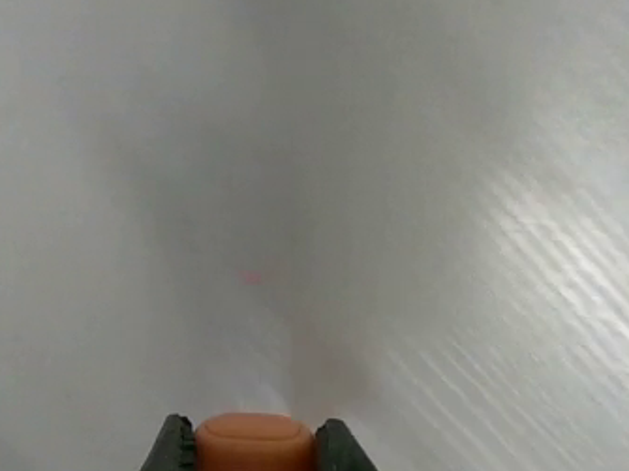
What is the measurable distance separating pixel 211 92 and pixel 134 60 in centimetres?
1.8

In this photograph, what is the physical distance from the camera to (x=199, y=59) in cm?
16.2

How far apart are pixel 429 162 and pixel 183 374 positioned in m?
0.077

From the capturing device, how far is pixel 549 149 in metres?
0.156

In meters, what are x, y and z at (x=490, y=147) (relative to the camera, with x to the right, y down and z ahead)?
(0.036, -0.018, 0.158)

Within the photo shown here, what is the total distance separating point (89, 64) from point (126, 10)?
0.048ft

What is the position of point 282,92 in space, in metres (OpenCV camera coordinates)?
(-0.007, -0.030, 0.161)

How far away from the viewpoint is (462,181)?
0.160 metres

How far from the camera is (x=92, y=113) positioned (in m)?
0.167

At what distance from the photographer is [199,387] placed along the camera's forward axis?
17.7 cm

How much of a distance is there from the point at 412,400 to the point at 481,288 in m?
0.031

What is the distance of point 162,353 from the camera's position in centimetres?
17.7

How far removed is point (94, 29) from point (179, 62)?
0.020 metres

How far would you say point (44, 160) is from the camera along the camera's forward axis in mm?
171

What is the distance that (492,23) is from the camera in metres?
0.153

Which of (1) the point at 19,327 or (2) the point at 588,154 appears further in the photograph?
(1) the point at 19,327

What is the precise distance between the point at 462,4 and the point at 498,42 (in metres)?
0.010

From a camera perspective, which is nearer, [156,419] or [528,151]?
[528,151]

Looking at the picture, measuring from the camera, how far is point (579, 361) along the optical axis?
0.164 meters

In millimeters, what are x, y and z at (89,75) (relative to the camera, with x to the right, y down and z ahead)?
(-50, -35, 166)

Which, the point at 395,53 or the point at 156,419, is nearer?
the point at 395,53
